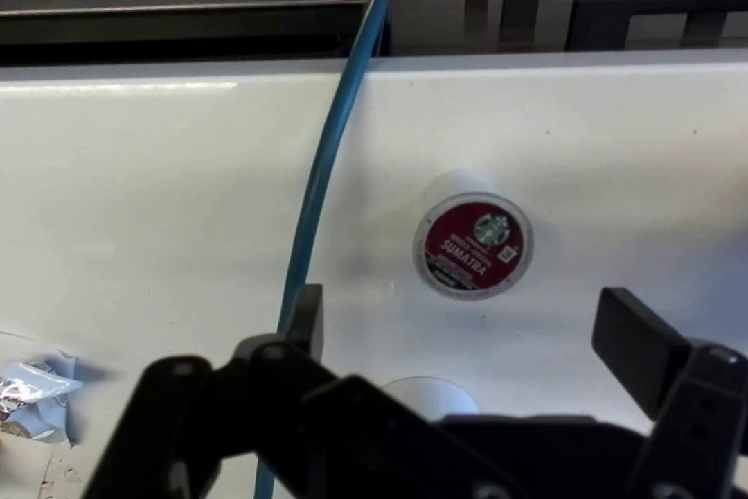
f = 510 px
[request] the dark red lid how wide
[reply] approx. 4.6 cm
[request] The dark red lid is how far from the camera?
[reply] approx. 20.6 cm
